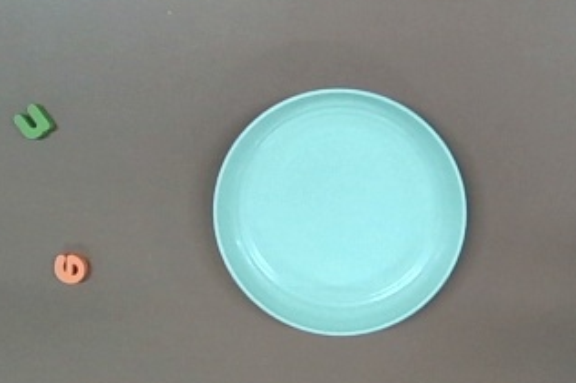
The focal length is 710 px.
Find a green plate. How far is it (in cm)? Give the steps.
Pixel: (339, 212)
Edges: (214, 213), (467, 213)
Size in pixels = 467 - 214 = 253 px
Physical size ≈ 20.0 cm
Depth = focal length × physical size / size in pixels = 710 × 20.0 / 253 = 56.1 cm
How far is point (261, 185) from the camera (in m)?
0.569
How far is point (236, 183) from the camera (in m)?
0.561
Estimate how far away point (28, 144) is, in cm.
57.3
